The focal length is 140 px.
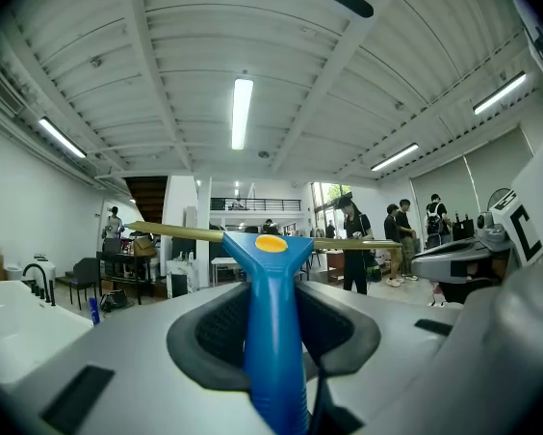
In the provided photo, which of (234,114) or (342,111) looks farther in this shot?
(342,111)

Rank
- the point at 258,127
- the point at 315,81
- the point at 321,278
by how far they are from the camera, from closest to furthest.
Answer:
the point at 315,81
the point at 258,127
the point at 321,278

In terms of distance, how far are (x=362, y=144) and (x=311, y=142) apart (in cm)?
121.3

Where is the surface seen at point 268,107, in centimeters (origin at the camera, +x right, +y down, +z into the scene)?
(-4.9, -166.3, 188.4)

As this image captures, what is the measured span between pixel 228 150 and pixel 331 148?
229.9 centimetres

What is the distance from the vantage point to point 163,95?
4.203ft

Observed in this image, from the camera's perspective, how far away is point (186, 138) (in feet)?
7.674

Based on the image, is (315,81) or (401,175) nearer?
(315,81)

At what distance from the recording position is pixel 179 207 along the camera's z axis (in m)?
3.765

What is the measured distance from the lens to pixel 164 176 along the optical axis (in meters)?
3.356

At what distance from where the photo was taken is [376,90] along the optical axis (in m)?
1.404

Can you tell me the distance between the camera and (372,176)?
464.0cm

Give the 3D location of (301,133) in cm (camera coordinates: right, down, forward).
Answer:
(58.1, -159.4, 250.7)

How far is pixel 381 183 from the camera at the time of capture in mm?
4639

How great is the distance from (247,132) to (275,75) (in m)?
1.187

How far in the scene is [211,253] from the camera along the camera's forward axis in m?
3.202

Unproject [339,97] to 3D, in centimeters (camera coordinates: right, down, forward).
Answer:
(100.8, -175.1, 165.8)

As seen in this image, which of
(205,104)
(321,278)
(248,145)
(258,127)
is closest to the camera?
(205,104)

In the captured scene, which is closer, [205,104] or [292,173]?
[205,104]

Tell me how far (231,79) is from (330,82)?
121.5cm

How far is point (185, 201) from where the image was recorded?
13.726ft

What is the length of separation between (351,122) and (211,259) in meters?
4.044

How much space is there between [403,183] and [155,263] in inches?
292.92
